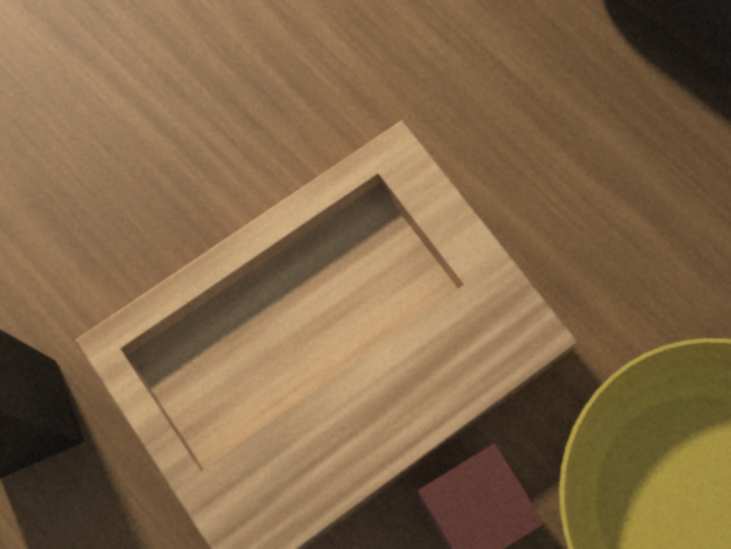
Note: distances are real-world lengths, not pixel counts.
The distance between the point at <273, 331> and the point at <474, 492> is 8 centimetres.
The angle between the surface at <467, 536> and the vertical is 90°.
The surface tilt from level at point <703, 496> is 0°.
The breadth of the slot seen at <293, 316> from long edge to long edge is 5 centimetres.
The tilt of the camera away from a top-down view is 15°.
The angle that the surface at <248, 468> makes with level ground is 0°.
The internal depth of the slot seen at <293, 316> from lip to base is 1 centimetre.
